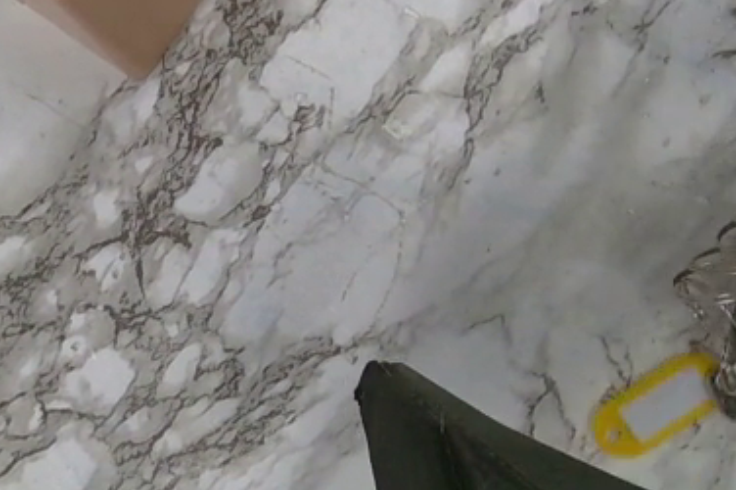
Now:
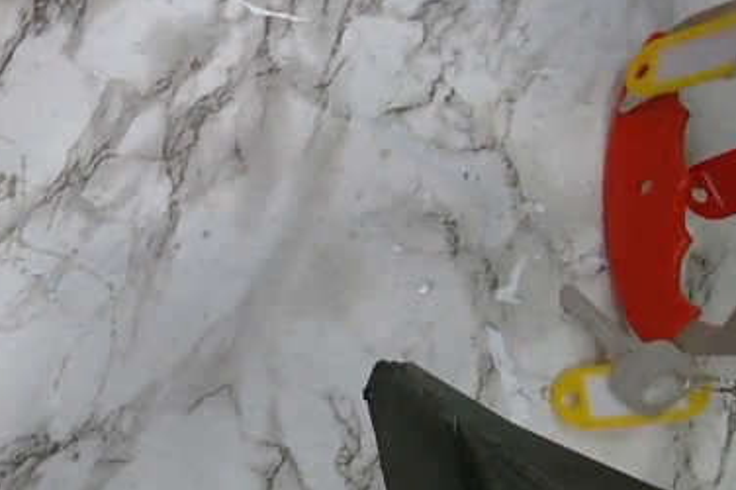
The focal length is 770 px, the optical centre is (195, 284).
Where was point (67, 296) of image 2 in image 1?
[360, 219]
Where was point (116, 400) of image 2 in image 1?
[395, 316]
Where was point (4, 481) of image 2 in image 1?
[292, 372]
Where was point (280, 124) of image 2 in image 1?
[589, 66]
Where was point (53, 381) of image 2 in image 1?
[341, 292]
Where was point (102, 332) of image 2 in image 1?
[389, 254]
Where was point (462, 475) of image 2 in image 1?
on the gripper
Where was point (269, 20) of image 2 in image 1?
out of view
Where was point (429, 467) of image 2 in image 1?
on the gripper
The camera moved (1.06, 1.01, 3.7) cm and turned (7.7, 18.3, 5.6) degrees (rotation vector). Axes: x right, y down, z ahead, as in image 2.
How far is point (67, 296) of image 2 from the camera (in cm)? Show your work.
Match in image 1: (360, 219)
Lens distortion: small
With the camera's turn undone = (360, 219) rotated by (-7.7, -18.3, -5.6) degrees = (109, 320)
Parallax in x = 109 - 67 = 42 px
Pixels from centre = 109 - 195 = -86 px
Depth = (focal length * move right - pixels from centre * move ahead) / parallax = (770 * 1.06 - (-86) * 3.7) / 42 = (816.2 - (-318.2)) / 42 = 1134.4 / 42 = 27.0 cm
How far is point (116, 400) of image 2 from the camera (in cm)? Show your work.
Match in image 1: (395, 316)
Lens distortion: small
With the camera's turn undone = (395, 316) rotated by (-7.7, -18.3, -5.6) degrees = (153, 411)
Parallax in x = 153 - 116 = 37 px
Pixels from centre = 153 - 195 = -42 px
Depth = (focal length * move right - pixels from centre * move ahead) / parallax = (770 * 1.06 - (-42) * 3.7) / 37 = (816.2 - (-155.4)) / 37 = 971.6 / 37 = 26.3 cm
